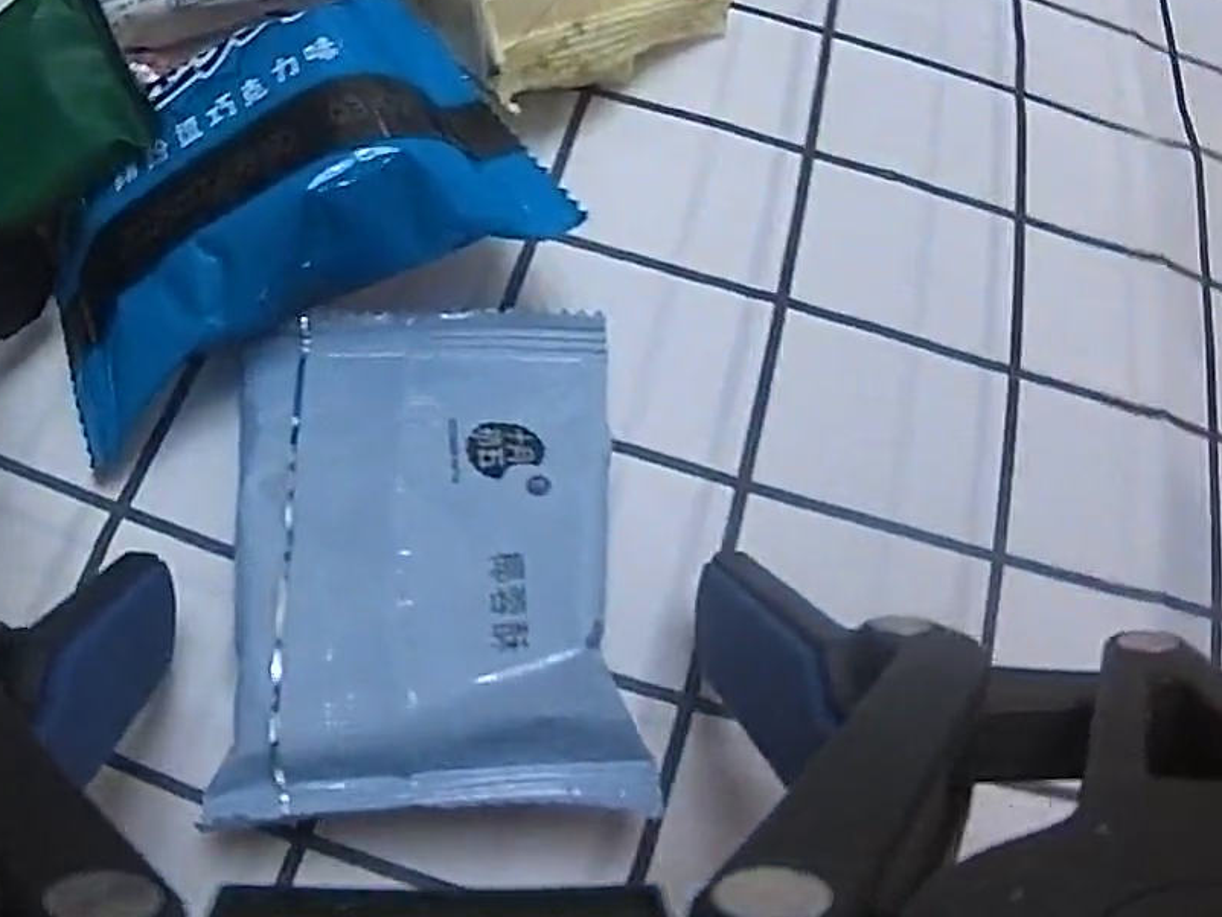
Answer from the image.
The breadth of the light blue packet at (419, 465) is about 5 cm.
The distance from the camera to the light blue packet at (419, 465) is 17 cm.
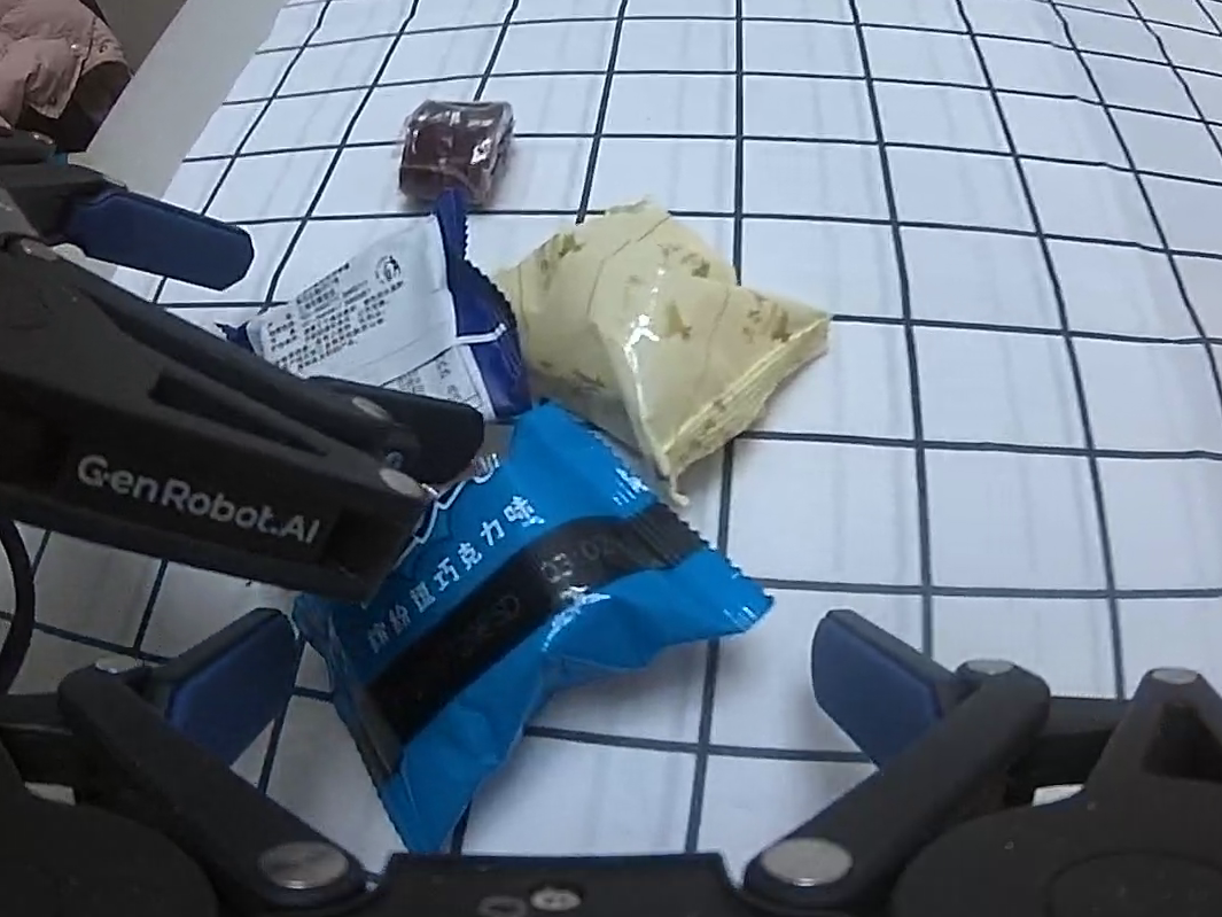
The breadth of the pale yellow packet at (643, 328) is about 7 cm.
The distance from the camera to the bright blue snack packet at (547, 572) is 16 cm.
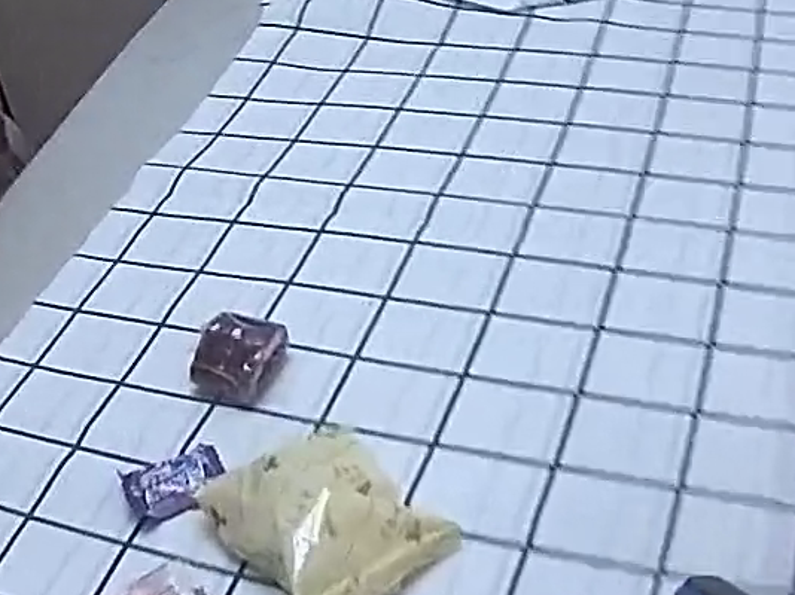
The distance from the camera to the pale yellow packet at (305, 512) is 36 cm.
